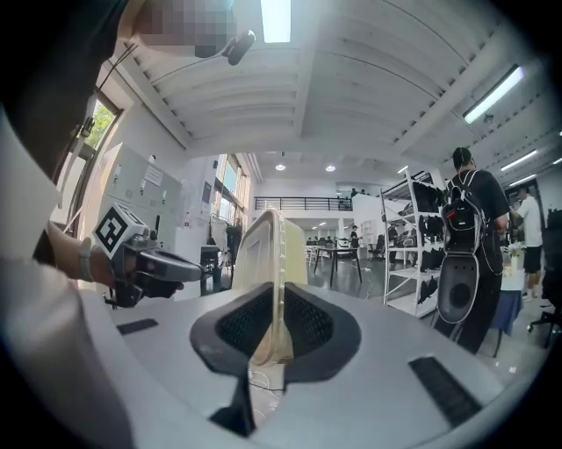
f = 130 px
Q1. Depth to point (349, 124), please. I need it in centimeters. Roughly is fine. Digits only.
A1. 172

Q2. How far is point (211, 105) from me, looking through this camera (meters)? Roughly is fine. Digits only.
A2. 1.39

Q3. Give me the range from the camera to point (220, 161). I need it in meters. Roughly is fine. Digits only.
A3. 3.98

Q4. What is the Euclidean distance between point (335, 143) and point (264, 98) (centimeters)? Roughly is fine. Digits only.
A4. 132

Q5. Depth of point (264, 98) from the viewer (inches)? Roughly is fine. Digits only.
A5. 55

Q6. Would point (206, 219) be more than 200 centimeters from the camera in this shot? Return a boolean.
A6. true

